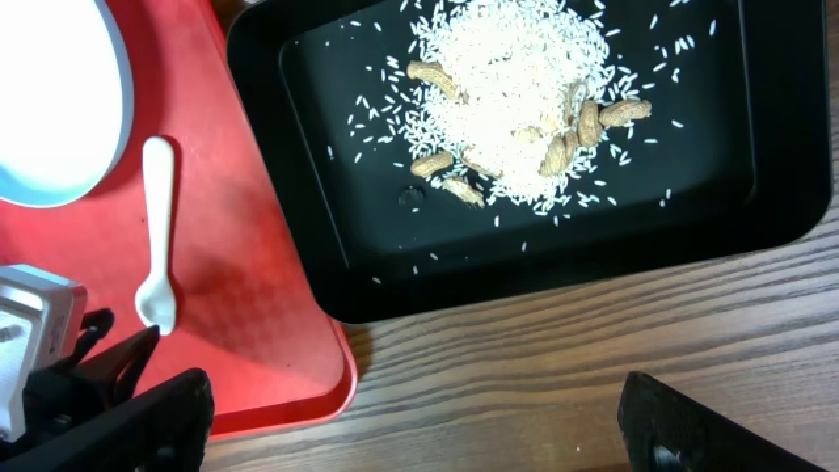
[INFO] distance from fingertips to the black tray at pixel <741, 164> (cm): 24
[INFO] distance from fingertips to the spoon (cm): 31
[INFO] distance from fingertips to the red tray at pixel <254, 333> (cm): 26
